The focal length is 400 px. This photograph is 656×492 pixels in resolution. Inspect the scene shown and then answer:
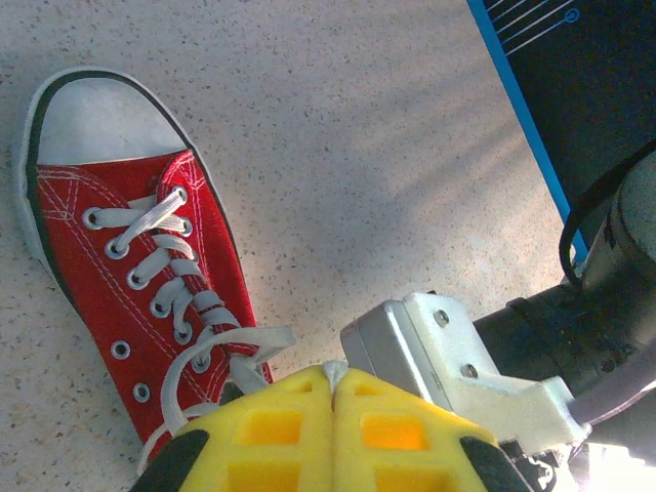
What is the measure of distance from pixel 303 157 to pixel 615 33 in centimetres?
51.6

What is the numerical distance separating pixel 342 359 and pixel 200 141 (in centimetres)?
17.7

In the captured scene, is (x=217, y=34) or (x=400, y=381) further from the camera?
(x=217, y=34)

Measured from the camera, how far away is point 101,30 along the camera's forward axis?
0.230 meters

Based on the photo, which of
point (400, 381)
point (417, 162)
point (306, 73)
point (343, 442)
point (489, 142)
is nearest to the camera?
point (343, 442)

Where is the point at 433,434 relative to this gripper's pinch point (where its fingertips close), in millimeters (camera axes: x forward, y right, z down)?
(-29, 16, -4)

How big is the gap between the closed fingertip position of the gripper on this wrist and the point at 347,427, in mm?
28

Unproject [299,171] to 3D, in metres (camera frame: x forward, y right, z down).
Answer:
(0.301, -0.021, -0.055)

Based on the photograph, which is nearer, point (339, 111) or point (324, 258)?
point (324, 258)

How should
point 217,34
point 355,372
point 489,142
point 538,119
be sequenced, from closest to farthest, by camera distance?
point 355,372 < point 217,34 < point 489,142 < point 538,119

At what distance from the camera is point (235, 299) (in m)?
0.211

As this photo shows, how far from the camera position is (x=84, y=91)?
17.4cm

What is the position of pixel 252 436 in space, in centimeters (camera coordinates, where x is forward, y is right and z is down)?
(7.1, -1.3, 3.4)

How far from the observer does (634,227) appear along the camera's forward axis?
0.122 m

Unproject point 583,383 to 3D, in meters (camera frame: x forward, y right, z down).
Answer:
(0.170, 0.110, 0.060)

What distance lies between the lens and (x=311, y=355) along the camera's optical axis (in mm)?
272

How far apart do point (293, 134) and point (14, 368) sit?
0.221m

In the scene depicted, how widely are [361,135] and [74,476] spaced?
0.304m

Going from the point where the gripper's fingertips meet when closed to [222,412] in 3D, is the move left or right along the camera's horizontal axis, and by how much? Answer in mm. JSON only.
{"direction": "left", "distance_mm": 20}

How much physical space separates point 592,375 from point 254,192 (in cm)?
21.4

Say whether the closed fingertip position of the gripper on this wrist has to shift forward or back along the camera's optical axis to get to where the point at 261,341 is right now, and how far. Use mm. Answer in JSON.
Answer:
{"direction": "forward", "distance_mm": 82}

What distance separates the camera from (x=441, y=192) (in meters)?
0.413

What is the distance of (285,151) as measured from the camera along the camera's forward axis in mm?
296

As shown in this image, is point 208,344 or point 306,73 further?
point 306,73

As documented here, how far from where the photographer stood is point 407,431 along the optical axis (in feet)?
0.233

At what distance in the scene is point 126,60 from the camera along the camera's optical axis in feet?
0.773
